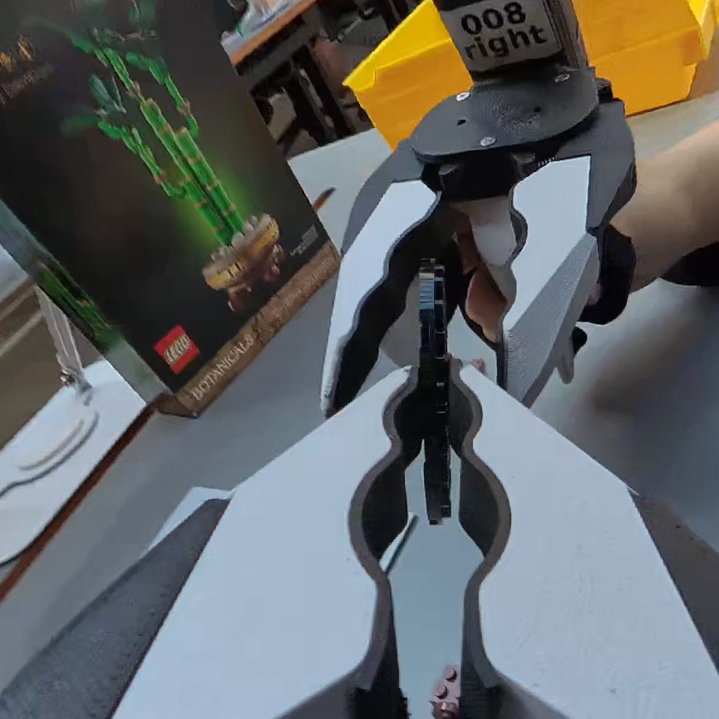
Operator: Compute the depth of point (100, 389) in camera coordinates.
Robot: About 642 mm
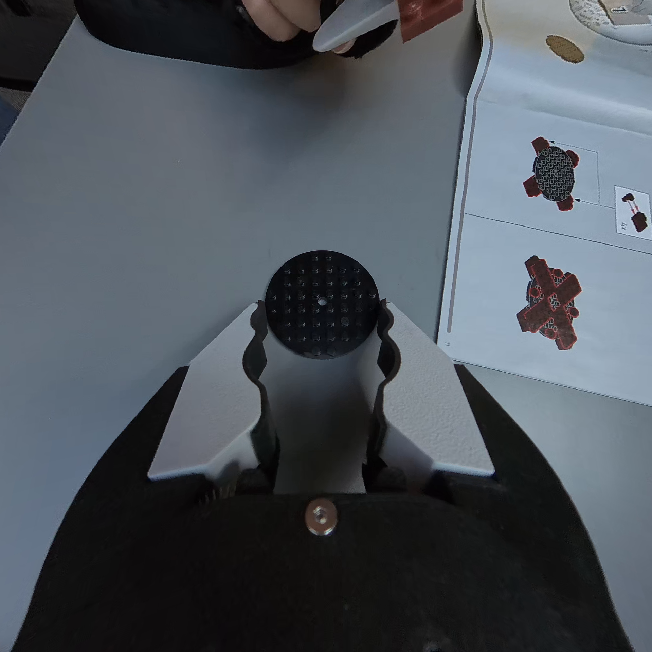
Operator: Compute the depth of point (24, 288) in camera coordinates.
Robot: About 153 mm
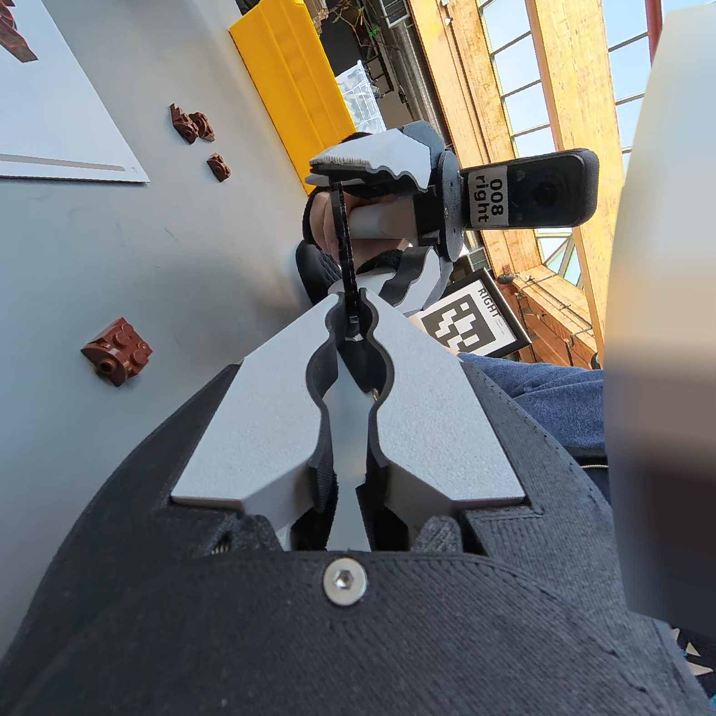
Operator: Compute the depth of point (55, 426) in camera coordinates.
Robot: About 97 mm
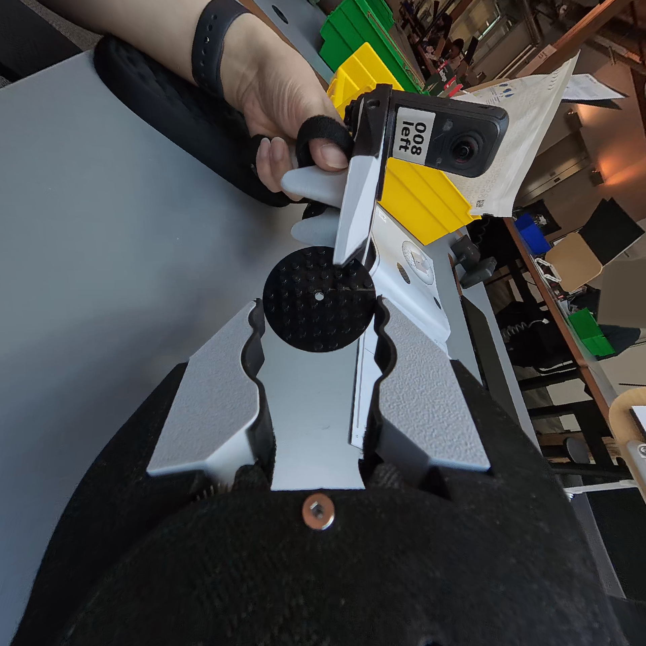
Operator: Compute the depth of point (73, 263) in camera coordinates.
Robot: About 147 mm
